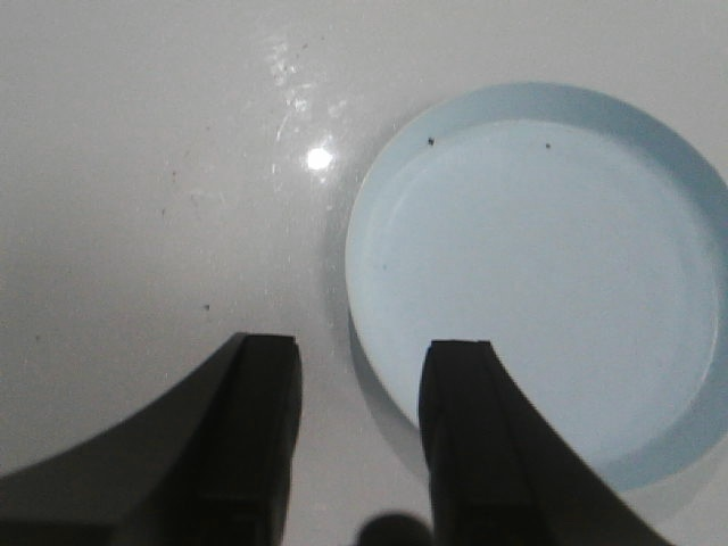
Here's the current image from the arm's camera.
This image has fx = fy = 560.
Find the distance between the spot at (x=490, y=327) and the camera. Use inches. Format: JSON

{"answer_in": 9.9}

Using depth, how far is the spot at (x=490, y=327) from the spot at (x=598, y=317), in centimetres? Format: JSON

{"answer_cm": 5.0}

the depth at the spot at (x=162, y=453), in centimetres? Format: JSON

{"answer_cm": 7.2}

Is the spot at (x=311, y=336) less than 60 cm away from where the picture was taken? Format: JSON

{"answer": true}

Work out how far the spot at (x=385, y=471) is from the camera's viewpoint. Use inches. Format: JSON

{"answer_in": 9.0}

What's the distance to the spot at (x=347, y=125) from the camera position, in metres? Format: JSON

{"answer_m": 0.289}

